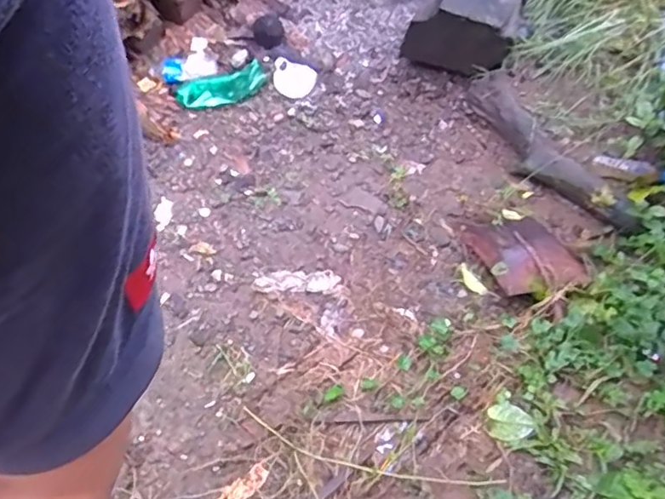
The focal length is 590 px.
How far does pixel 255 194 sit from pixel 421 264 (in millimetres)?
486

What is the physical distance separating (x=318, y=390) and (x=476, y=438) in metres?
0.334

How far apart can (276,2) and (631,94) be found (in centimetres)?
126.0

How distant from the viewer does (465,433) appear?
1.231 meters

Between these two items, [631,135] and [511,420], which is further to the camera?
[631,135]

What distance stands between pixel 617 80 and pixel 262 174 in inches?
42.08

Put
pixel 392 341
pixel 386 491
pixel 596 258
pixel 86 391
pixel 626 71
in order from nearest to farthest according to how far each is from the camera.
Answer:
pixel 86 391 < pixel 386 491 < pixel 392 341 < pixel 596 258 < pixel 626 71

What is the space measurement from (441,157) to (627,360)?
2.381ft

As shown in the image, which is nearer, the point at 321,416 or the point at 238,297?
the point at 321,416

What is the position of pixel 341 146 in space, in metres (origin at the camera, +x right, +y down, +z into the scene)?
(0.026, -0.300, 1.734)

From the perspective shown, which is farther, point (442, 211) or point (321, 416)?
point (442, 211)

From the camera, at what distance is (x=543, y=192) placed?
64.64 inches

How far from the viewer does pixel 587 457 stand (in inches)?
46.59

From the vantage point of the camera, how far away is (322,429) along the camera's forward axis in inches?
48.18

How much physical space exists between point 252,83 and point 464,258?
0.873m

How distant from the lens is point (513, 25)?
182.0 cm

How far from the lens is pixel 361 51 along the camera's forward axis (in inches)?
79.50

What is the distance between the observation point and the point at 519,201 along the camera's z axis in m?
1.613

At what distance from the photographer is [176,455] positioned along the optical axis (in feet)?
3.930

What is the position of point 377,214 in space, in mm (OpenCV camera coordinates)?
(118, -93, 1564)

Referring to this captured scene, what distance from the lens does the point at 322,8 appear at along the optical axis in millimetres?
2170

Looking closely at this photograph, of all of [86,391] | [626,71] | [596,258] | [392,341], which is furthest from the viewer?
[626,71]

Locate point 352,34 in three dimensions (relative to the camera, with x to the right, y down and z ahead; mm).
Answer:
(70, -748, 2062)
